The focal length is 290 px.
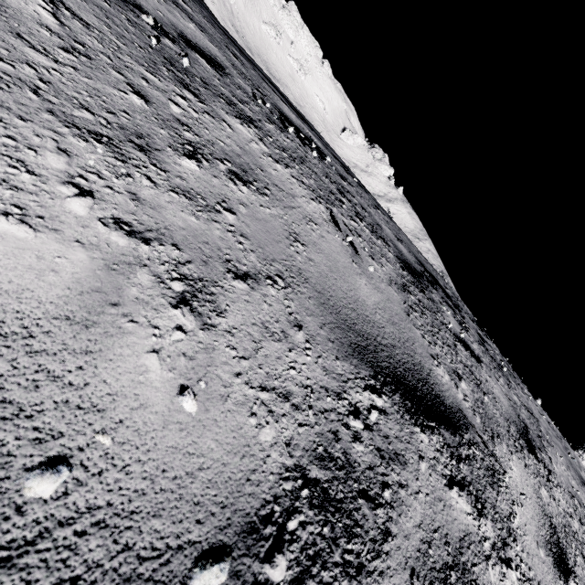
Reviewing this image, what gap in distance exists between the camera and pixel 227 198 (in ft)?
4.33

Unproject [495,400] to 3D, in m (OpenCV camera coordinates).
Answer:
(2.01, 1.07, 2.89)

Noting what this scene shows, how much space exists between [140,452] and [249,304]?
0.54 m

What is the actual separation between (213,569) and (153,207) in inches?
36.8

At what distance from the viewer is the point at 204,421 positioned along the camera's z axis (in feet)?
2.37

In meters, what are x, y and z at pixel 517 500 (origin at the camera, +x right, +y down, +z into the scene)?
(1.36, 1.25, 1.76)

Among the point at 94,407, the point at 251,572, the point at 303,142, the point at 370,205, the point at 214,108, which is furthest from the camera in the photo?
the point at 370,205

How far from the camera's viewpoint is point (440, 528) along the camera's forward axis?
1.13 meters

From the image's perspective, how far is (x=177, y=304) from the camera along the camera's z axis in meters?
0.83

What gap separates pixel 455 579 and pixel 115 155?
1896 mm

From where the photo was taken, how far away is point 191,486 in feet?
2.08

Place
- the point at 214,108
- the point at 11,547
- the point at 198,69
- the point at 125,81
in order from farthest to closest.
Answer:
the point at 198,69 > the point at 214,108 > the point at 125,81 > the point at 11,547

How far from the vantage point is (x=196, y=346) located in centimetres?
81

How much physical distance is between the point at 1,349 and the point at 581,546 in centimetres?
377

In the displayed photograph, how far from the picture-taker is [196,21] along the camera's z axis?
269 centimetres

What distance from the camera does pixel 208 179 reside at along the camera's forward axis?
1300 mm

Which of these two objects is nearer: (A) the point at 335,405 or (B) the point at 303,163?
(A) the point at 335,405

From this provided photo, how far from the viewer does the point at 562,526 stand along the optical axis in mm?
2127

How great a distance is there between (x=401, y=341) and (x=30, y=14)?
7.37ft

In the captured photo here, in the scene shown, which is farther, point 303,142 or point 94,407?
point 303,142

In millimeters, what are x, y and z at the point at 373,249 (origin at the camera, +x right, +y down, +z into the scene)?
(748, -401, 2703)

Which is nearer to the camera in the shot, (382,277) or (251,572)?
(251,572)

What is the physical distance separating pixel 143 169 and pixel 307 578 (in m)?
1.30
